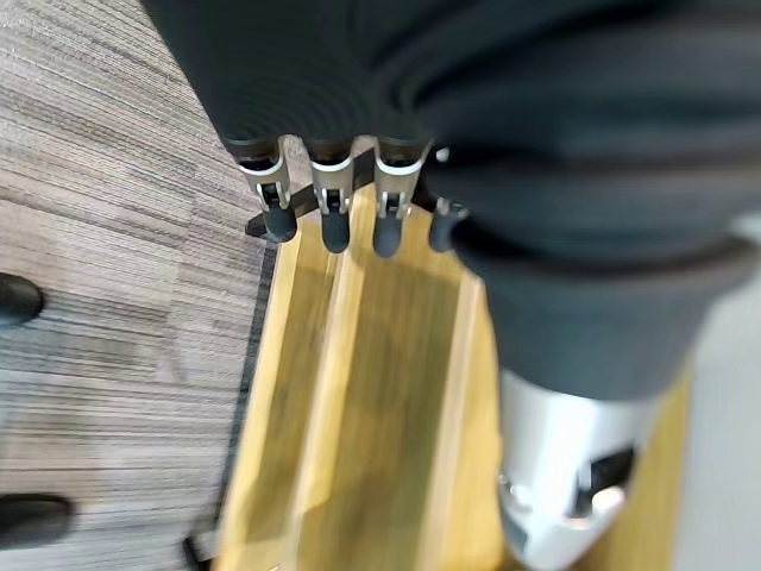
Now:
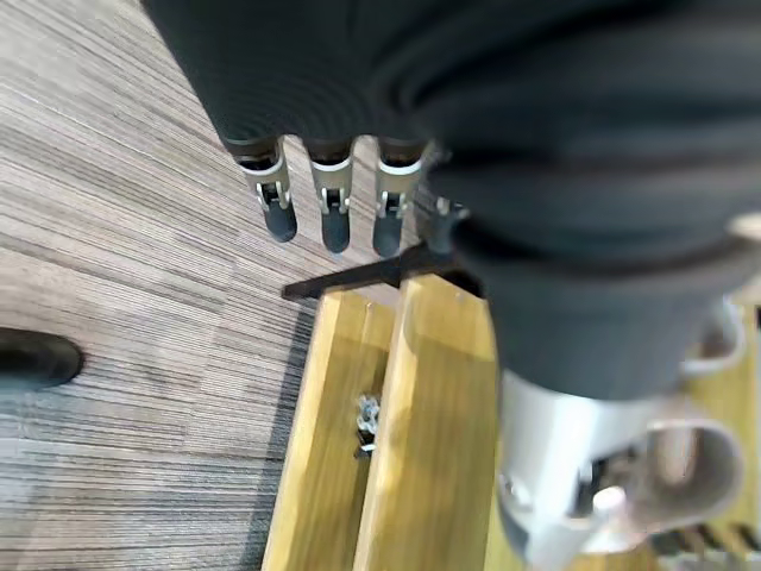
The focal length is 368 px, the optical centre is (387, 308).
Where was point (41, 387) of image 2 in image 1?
[5, 321]
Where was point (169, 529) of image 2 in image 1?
[145, 453]
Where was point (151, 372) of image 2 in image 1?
[115, 307]
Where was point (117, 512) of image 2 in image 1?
[91, 436]
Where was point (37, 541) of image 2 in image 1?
[16, 462]
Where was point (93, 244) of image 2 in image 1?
[44, 180]
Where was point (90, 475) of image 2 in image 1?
[62, 402]
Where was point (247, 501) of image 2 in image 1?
[223, 428]
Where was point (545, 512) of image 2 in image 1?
on the gripper
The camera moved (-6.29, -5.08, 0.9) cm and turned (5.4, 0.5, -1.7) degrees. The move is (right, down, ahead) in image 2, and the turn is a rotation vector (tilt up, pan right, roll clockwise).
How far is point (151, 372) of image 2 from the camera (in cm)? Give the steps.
In image 1: (115, 307)
Lens distortion: small
With the camera's turn undone = (115, 307) rotated by (-5.4, -0.5, 1.7) degrees = (109, 334)
Parallax in x = 109 - 151 = -42 px
Pixels from centre = 109 - 387 = -278 px
Depth = (focal length * move right - pixels from centre * move ahead) / parallax = (368 * (-6.29) - (-278) * 0.9) / (-42) = (-2314.72 - (-250.2)) / (-42) = -2064.52 / (-42) = 49.2 cm
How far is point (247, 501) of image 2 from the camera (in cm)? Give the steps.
In image 1: (223, 428)
Lens distortion: small
With the camera's turn undone = (223, 428) rotated by (-5.4, -0.5, 1.7) degrees = (209, 463)
Parallax in x = 209 - 247 = -38 px
Pixels from centre = 209 - 387 = -178 px
Depth = (focal length * move right - pixels from centre * move ahead) / parallax = (368 * (-6.29) - (-178) * 0.9) / (-38) = (-2314.72 - (-160.2)) / (-38) = -2154.52 / (-38) = 56.7 cm
